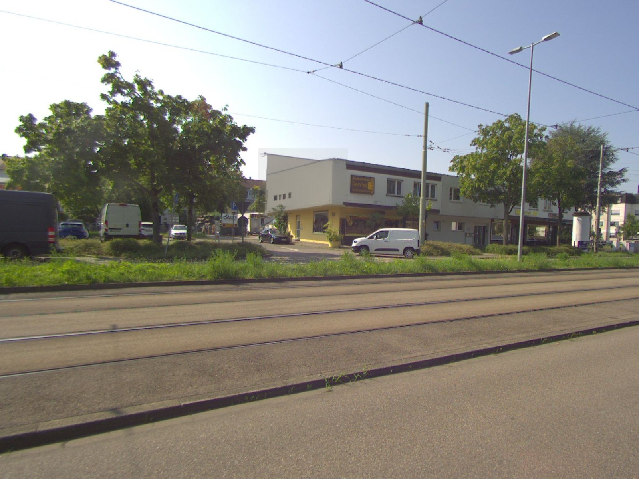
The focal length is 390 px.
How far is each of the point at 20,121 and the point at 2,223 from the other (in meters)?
5.50

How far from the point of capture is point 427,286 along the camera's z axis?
1069 cm

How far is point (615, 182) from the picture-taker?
57456mm

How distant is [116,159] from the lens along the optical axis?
1892 cm

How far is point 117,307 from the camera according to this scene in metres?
6.65

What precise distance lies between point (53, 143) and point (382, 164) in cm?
2376

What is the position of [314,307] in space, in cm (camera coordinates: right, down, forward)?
(-8, 121, 722)

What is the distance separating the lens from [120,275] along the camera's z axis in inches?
367

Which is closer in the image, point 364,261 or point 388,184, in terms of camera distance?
point 364,261

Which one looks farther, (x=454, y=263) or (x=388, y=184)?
(x=388, y=184)

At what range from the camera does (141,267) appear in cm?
1002

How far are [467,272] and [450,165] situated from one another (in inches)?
864

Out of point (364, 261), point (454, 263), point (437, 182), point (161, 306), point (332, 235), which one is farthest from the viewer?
point (437, 182)

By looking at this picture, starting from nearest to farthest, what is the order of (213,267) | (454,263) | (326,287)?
(326,287), (213,267), (454,263)

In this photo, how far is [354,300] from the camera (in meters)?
8.09

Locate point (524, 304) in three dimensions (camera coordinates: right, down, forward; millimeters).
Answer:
(4547, 1382, 8529)

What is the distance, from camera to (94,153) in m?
18.5

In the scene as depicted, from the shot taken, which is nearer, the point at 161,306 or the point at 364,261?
the point at 161,306

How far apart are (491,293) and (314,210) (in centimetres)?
3032

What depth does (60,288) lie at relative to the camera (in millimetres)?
8254

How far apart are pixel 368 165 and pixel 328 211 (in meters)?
5.77

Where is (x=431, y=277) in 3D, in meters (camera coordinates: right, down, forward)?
(3.68, 1.19, 12.76)

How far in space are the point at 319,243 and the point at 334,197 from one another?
12.6 ft
